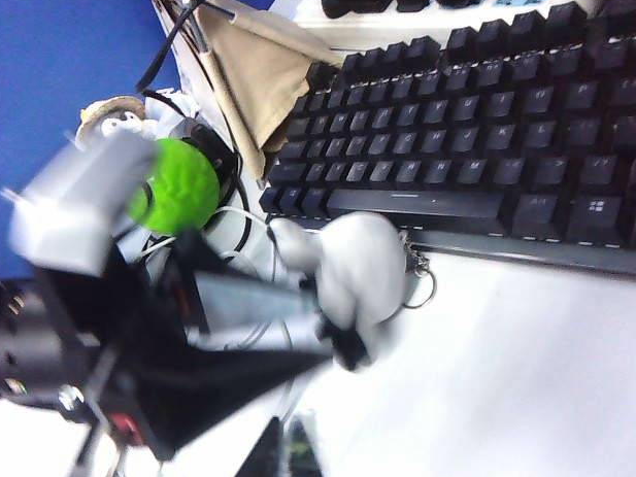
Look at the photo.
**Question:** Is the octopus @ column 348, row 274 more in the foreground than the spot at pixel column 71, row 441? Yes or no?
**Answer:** yes

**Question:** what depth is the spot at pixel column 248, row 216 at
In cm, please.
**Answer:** approx. 39.4 cm

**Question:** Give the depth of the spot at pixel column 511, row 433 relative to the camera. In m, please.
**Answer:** approx. 0.205 m

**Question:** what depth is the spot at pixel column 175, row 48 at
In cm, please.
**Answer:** approx. 44.6 cm

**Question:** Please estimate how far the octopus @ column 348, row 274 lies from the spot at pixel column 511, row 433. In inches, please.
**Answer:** approx. 4.0 in

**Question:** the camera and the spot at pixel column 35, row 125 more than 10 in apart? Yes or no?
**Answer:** yes

